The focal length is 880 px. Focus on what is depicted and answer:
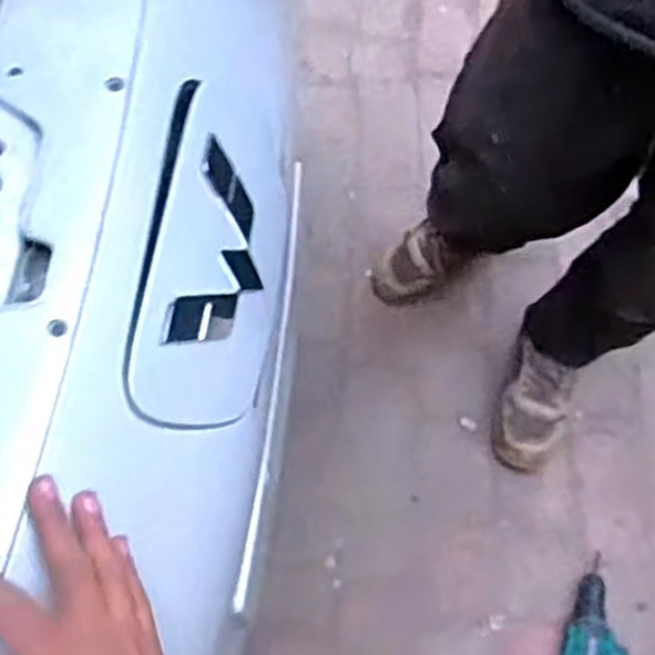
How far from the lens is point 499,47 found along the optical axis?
0.842 m

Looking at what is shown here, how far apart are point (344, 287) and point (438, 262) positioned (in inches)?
6.41

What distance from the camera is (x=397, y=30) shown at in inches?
67.40

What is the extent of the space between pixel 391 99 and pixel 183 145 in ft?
3.589

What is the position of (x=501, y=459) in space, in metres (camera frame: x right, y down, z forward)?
(0.276, 0.210, 1.406)

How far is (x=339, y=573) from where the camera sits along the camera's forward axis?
1.301m

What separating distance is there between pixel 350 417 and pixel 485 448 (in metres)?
0.222

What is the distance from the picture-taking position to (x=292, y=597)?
1280 mm

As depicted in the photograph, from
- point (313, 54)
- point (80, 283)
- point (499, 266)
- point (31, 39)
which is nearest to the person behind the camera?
point (80, 283)

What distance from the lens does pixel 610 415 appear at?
57.40 inches

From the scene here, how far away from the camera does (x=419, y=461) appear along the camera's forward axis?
1.398 meters

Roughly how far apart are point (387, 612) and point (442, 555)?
123 millimetres

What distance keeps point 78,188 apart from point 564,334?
0.890m

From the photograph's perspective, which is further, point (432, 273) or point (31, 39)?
point (432, 273)

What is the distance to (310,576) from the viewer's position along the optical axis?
1292mm

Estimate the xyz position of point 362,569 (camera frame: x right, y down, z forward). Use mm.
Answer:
(52, 361, 1312)

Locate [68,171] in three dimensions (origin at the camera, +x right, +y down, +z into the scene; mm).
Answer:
(-188, -113, 627)

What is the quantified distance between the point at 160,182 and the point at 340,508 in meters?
0.807

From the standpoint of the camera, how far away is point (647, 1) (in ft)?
2.195

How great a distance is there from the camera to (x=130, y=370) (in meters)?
0.593

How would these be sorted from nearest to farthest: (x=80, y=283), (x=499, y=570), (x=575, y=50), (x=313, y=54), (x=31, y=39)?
1. (x=80, y=283)
2. (x=31, y=39)
3. (x=575, y=50)
4. (x=499, y=570)
5. (x=313, y=54)

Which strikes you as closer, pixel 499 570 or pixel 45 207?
pixel 45 207

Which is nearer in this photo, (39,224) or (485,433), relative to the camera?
(39,224)
